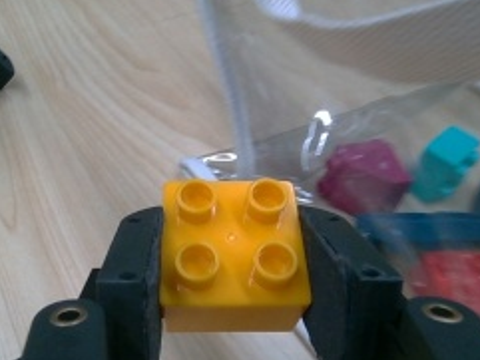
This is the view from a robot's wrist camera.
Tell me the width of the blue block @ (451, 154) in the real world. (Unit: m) 0.026 m
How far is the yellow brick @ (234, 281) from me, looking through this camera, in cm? Its depth is about 9.4 cm.
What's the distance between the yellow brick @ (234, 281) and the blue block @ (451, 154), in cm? I get 19.1 cm.
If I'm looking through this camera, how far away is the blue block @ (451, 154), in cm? Approximately 22.8 cm.
